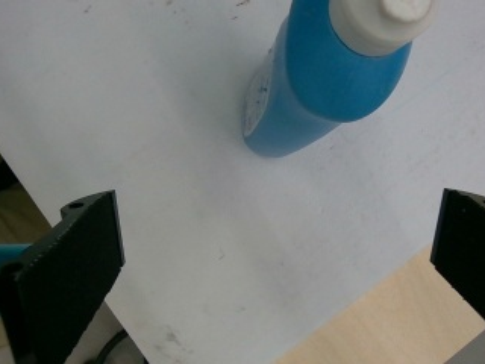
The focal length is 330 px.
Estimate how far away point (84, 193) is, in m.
0.266
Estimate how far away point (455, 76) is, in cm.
30.8
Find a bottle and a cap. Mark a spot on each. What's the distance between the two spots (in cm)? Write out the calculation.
Bottle: at (325, 81), depth ~ 12.4 cm
Cap: at (376, 25), depth ~ 10.1 cm
Gap in the image plane ~ 1.4 cm
Depth gap = 12.4 - 10.1 = 2.3 cm
Distance = sqrt(gap in the image plane**2 + depth gap**2) = sqrt(1.4**2 + 2.3**2) = 2.7 cm
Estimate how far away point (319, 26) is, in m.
0.117
